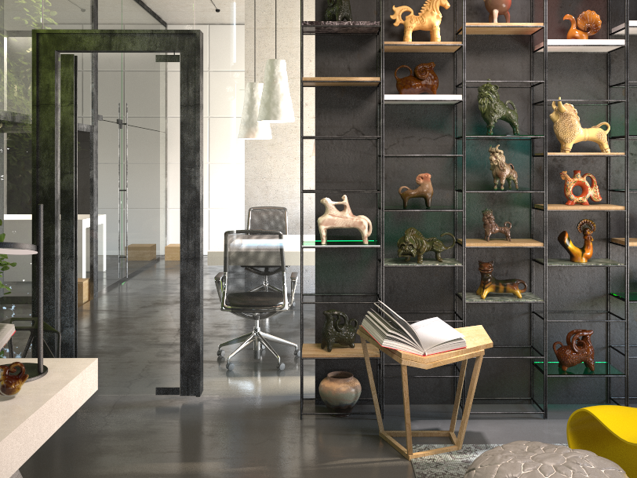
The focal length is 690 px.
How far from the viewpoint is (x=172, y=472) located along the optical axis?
3.67 m

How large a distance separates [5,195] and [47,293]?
695mm

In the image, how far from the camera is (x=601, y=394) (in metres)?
4.61

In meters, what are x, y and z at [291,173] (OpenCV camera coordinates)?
(-0.18, -0.43, 4.53)

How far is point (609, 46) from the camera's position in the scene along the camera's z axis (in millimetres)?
4164

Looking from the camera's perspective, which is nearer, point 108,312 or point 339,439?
point 339,439

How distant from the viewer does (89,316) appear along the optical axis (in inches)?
184

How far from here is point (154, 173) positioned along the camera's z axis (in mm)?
4562

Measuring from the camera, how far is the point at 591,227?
4339mm

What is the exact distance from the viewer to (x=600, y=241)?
4.50m

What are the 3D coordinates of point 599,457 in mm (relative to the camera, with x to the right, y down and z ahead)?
(1142, 882, 2907)

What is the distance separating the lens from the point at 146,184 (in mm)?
4571

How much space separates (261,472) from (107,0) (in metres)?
3.03

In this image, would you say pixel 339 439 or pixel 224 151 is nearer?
pixel 339 439

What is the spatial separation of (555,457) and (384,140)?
223cm

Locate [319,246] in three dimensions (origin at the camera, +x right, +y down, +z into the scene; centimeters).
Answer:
(1, 4, 425)

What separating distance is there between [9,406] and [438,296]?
291 centimetres

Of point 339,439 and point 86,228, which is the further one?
point 86,228

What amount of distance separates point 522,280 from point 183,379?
2.27 metres

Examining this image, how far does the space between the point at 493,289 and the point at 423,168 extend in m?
0.87

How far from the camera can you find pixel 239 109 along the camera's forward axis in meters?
4.49
